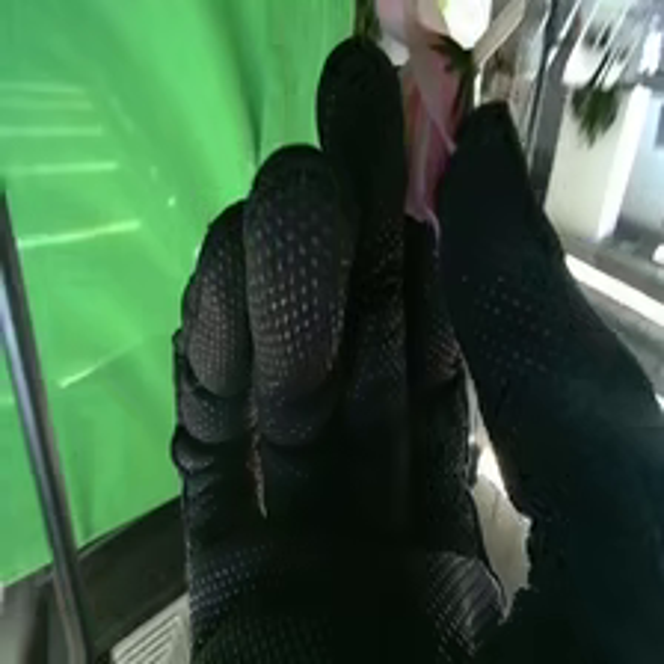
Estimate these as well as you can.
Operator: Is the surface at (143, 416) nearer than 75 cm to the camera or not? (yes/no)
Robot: No.
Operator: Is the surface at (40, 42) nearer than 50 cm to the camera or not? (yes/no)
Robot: No.
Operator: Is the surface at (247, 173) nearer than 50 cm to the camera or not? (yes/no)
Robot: No.
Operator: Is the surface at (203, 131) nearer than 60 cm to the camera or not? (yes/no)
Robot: No.
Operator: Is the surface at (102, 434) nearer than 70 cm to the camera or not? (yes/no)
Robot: No.
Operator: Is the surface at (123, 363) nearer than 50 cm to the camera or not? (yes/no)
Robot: No.
